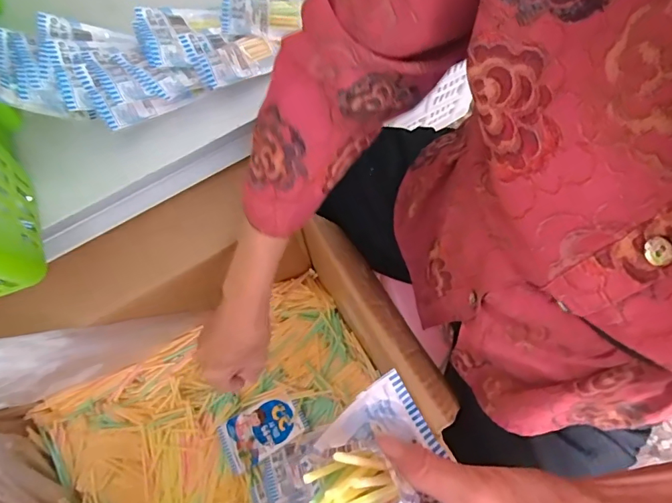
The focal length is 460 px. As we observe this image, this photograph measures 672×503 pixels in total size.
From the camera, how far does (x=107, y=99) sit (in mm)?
398

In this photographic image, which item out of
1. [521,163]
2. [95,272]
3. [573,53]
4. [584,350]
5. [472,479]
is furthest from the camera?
[95,272]

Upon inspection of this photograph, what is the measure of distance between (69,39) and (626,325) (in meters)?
0.480

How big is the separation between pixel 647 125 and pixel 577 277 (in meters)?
0.087

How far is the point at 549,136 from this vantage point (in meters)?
0.239

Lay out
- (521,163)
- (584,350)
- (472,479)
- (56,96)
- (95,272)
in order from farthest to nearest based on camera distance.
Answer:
(95,272)
(56,96)
(584,350)
(521,163)
(472,479)

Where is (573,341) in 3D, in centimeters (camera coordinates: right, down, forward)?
(17.1, 6.5, 33.4)

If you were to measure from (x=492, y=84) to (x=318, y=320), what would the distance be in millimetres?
441

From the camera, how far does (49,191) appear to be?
0.459 metres

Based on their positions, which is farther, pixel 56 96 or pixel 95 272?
pixel 95 272

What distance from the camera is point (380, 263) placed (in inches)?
24.35

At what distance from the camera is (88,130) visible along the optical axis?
0.438 metres

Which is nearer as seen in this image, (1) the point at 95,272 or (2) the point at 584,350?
(2) the point at 584,350

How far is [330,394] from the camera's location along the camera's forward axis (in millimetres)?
593

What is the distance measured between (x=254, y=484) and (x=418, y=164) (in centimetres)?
42.3

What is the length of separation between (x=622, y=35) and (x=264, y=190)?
256 mm

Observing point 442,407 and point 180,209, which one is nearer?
point 442,407

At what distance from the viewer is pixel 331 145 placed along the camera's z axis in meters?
0.359

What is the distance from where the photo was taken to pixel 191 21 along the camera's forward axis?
17.26 inches

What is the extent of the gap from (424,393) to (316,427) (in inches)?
8.38

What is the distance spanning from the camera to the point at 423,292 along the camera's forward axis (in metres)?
0.524

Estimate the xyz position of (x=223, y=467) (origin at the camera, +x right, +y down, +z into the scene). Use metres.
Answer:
(-0.143, 0.274, 0.587)

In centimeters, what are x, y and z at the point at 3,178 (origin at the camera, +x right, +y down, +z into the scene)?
(-25.1, -5.5, 34.9)
